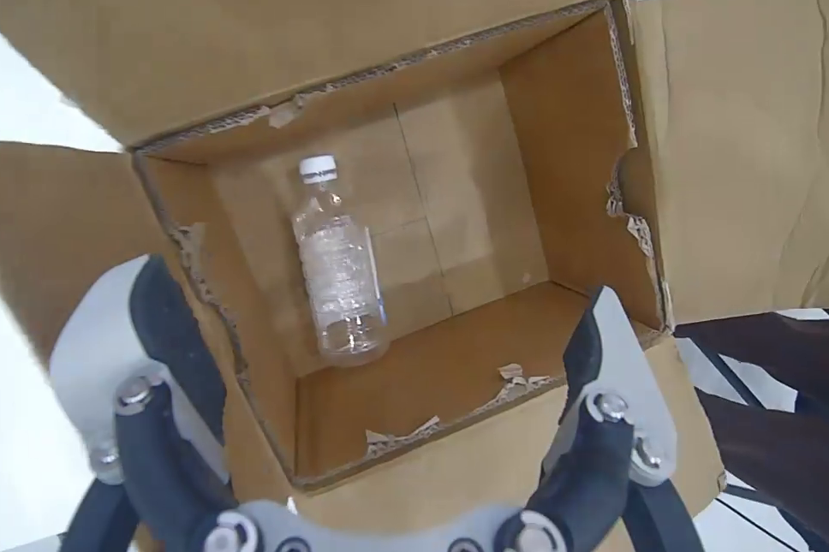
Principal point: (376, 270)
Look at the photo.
Question: Assuming the axes x right, y down, z forward, what is the location of the bottle in centimetres relative to the camera?
Answer: (-4.3, -1.9, 36.0)

